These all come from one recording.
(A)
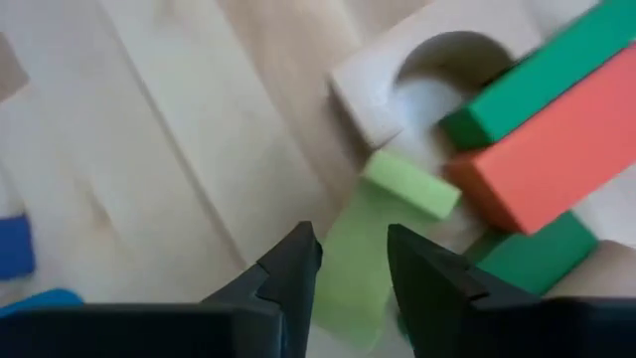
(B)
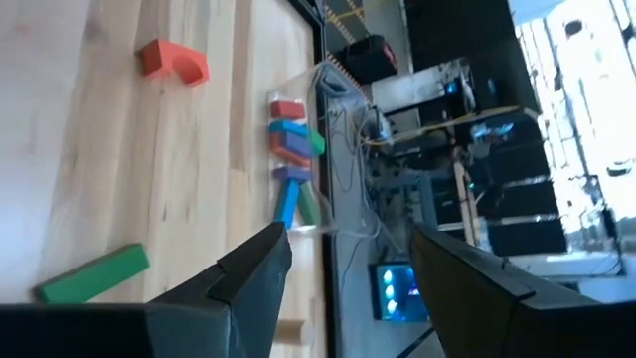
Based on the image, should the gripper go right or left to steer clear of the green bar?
right
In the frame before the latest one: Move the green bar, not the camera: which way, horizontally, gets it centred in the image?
left
